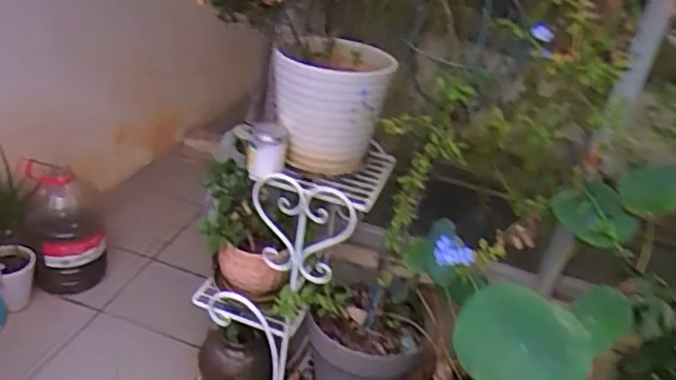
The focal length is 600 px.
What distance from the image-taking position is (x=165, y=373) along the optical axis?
1.739 meters

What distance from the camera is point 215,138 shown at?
256.1cm

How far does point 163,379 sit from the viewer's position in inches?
67.51

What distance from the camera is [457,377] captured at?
136.9 cm

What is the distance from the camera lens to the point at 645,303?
1.049 metres

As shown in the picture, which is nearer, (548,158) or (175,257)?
(548,158)

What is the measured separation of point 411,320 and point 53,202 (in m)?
1.152

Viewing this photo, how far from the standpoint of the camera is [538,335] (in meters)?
0.762

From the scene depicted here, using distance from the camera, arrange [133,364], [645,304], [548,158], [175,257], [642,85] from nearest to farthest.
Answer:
1. [645,304]
2. [642,85]
3. [548,158]
4. [133,364]
5. [175,257]

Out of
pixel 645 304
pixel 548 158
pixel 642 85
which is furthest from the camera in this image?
pixel 548 158

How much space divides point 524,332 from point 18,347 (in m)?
1.537

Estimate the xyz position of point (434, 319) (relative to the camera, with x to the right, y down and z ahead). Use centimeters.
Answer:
(20.6, 27.6, 129.1)

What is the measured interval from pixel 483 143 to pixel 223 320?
690mm

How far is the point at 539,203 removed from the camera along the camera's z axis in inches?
40.43

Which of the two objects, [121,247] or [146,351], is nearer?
[146,351]

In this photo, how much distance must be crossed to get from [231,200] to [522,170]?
72.2 centimetres

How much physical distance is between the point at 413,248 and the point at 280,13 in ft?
1.764

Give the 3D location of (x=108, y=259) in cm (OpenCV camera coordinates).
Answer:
(-79.2, 24.0, 207.7)

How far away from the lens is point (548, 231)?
133.6cm

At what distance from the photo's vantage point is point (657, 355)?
111.1 centimetres

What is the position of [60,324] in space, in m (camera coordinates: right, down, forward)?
(-0.849, 0.412, 1.835)

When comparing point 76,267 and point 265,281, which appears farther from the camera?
point 76,267

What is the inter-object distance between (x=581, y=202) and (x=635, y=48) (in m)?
0.333
